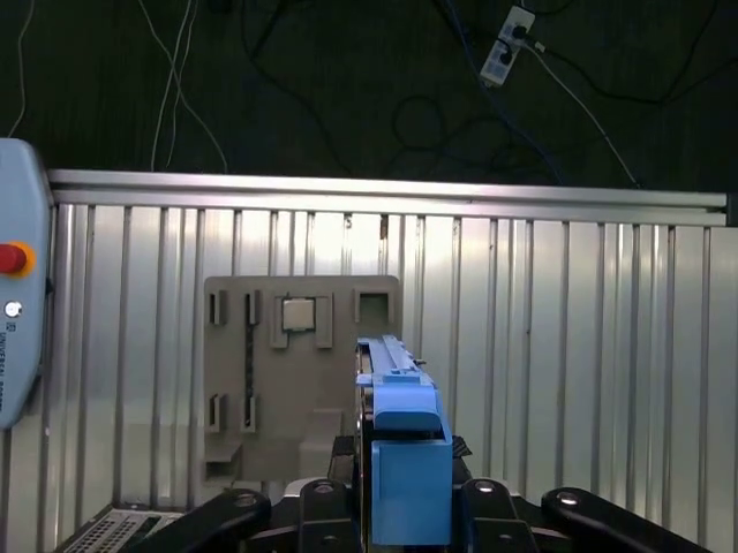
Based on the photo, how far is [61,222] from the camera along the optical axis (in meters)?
0.495

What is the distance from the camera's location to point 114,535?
42.5 cm

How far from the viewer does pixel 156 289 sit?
0.495 meters

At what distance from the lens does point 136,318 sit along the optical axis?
1.622 feet

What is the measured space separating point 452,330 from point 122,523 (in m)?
0.387

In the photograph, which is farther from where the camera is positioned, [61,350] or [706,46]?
[706,46]

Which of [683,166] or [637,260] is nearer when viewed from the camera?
[637,260]

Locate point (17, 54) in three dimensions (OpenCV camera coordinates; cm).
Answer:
(-103.8, -67.7, 135.0)

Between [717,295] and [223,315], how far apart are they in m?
0.544

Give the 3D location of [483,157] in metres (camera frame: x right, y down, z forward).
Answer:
(0.349, -0.370, 1.358)

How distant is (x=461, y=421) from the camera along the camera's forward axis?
19.56 inches

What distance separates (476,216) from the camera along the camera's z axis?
0.505 meters

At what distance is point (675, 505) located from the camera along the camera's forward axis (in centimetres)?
49.9

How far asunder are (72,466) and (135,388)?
0.108m

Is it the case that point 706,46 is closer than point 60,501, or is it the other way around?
point 60,501

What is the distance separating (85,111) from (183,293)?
118.1 centimetres

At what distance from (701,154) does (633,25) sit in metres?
0.442

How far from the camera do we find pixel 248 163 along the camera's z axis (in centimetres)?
134.8

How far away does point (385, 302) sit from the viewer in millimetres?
489

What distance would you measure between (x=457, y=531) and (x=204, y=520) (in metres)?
0.064

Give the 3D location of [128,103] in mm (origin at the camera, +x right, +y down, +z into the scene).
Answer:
(-706, -531, 1347)
